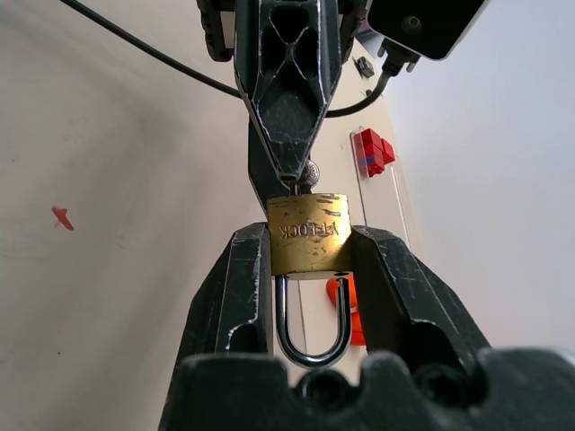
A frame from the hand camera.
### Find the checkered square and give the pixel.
Not in frame.

### Locate the brass padlock and estimate the distance from the camera (centimetres).
(309, 233), 10.1 cm

